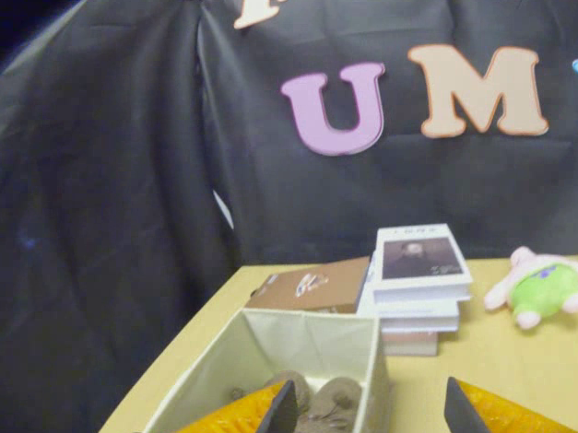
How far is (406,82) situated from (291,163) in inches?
17.10

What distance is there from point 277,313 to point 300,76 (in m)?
0.781

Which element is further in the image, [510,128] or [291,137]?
[291,137]

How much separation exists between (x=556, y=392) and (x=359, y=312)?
0.336 metres

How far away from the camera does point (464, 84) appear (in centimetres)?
62.4

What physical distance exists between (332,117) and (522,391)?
0.857 meters

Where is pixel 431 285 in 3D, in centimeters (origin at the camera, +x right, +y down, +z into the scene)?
(21.1, 11.5, 40.2)

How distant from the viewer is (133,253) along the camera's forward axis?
0.758 metres

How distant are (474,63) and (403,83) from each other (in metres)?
0.205

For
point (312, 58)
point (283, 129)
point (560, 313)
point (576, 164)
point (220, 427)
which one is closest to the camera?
point (220, 427)

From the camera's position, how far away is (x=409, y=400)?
0.307m

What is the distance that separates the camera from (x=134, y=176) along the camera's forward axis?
76.6 cm

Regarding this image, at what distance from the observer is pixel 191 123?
937 millimetres

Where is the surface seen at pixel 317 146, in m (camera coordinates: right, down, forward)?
(0.074, -0.240, 0.886)

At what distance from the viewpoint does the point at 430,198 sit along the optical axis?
30.64 inches

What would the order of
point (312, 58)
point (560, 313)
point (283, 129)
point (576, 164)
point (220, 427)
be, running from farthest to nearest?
point (283, 129), point (312, 58), point (576, 164), point (560, 313), point (220, 427)

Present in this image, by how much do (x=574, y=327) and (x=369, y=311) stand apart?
1.231 feet

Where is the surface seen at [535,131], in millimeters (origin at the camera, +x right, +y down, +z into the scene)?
(597, -300, 568)

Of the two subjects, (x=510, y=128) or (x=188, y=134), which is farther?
(x=188, y=134)

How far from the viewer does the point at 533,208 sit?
24.89 inches

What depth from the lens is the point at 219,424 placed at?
0.090 meters

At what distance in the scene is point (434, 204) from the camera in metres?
0.779
